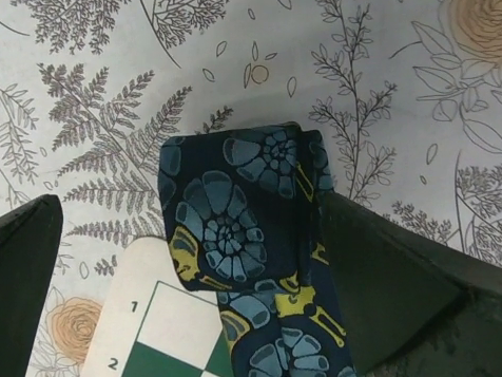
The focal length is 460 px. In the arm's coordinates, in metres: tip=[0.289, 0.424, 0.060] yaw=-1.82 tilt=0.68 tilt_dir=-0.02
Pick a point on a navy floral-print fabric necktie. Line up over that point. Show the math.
Navy floral-print fabric necktie: pixel (242, 180)
Going straight down, the gripper lands at: (193, 195)
Gap right in the picture ≈ 0.016 m
Gap up in the picture ≈ 0.005 m
Picture right, in the arm's axes = (cos(yaw), sin(yaw)) = (cos(-1.82), sin(-1.82)) = (-0.247, -0.969)
Picture up, in the arm's axes = (-sin(yaw), cos(yaw)) = (0.969, -0.247)
Move = gap right * picture right + gap up * picture up = 0.016 * (-0.247, -0.969) + 0.005 * (0.969, -0.247) = (0.001, -0.017) m
Target = tip + move = (0.289, 0.424) + (0.001, -0.017) = (0.290, 0.407) m
Distance to move = sqrt(0.001^2 + (-0.017)^2) = 0.017 m
Lined up to begin with (within 0.02 m)? 0.017 < 0.02, so yes
